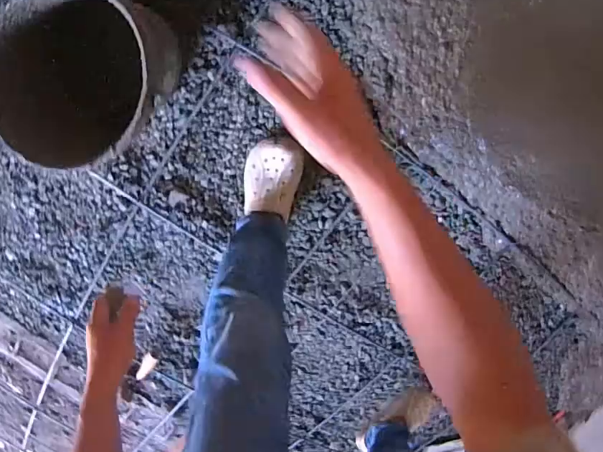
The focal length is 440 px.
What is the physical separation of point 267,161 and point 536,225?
64.9 cm

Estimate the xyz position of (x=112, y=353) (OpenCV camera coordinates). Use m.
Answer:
(-0.231, 0.161, 0.497)

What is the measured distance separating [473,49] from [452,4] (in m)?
0.10

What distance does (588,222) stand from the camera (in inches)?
36.24

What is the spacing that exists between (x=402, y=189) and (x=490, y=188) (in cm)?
65.5

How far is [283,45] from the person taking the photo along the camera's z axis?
0.38 metres

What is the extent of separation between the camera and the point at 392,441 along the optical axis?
1055mm

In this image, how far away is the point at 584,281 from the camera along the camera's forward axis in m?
1.04

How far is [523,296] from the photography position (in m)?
1.13

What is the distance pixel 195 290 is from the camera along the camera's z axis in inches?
42.88

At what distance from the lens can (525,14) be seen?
28.27 inches

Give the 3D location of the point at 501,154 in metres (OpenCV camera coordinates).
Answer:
(0.428, -0.147, 0.864)

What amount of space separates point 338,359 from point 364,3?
2.996ft

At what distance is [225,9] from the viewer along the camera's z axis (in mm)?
805

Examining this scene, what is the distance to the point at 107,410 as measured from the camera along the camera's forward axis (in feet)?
1.49

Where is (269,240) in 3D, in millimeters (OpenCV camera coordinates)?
(-62, 27, 843)
